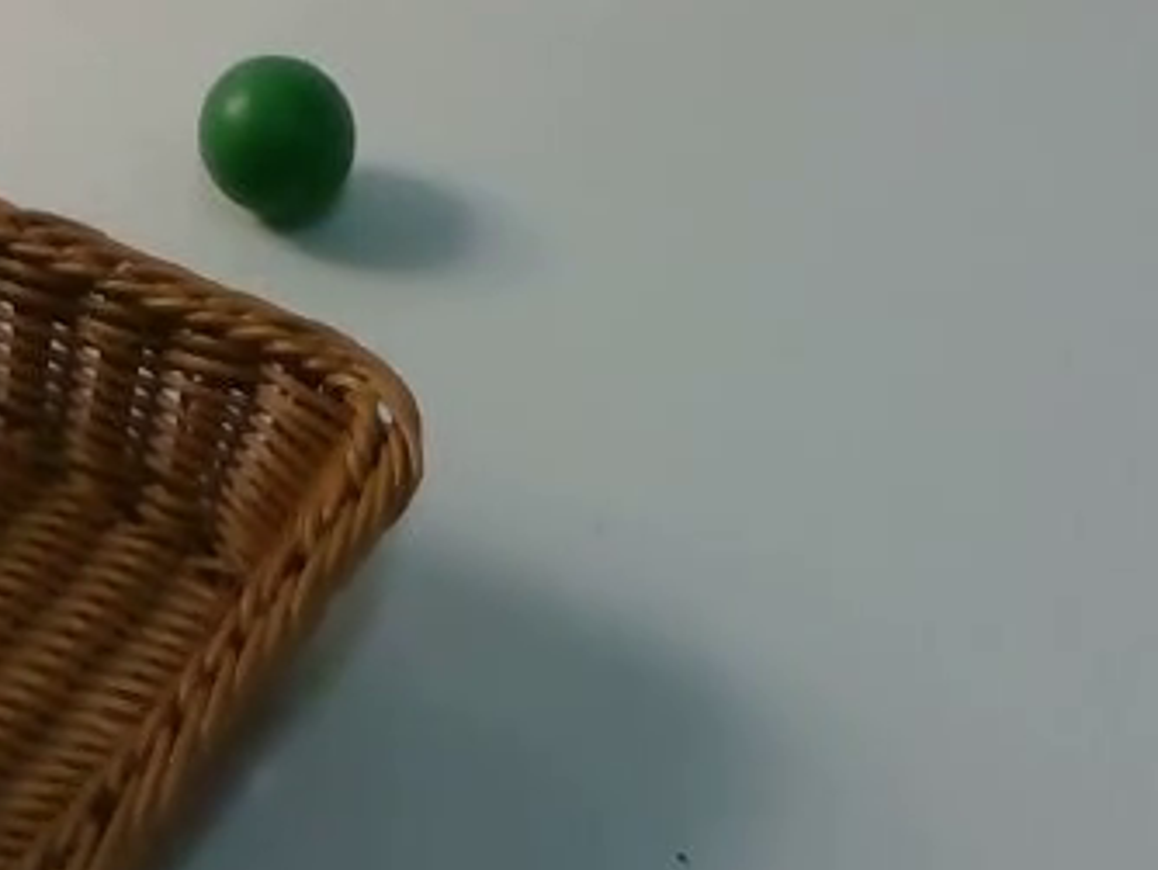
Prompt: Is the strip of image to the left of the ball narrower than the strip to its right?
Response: Yes

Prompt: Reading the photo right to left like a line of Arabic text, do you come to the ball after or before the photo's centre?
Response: After

